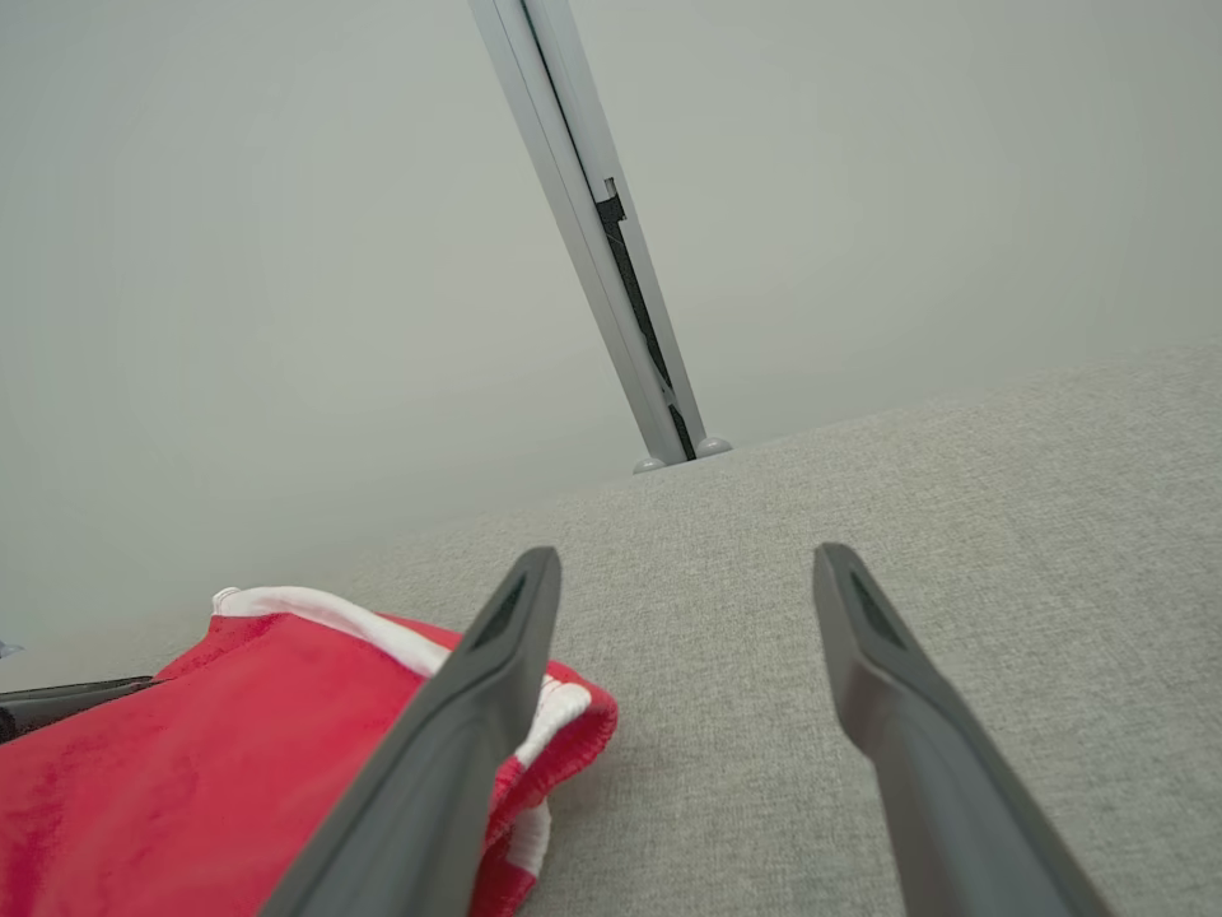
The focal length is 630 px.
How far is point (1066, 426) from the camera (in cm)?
28.0
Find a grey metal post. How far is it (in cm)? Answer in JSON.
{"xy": [609, 254], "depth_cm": 57.9}
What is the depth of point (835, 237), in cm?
55.9
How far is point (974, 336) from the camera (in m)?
0.598
